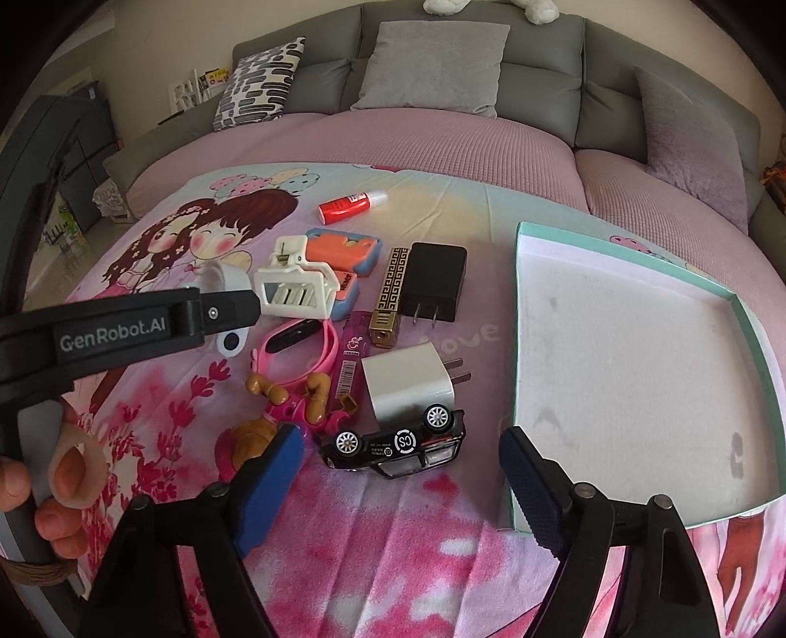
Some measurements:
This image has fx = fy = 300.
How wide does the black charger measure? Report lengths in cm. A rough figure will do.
Looks like 4cm.
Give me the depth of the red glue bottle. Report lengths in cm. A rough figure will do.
I'd say 28cm.
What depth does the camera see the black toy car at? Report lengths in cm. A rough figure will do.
It's roughly 13cm from the lens.
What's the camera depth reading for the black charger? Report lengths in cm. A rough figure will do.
About 20cm from the camera.
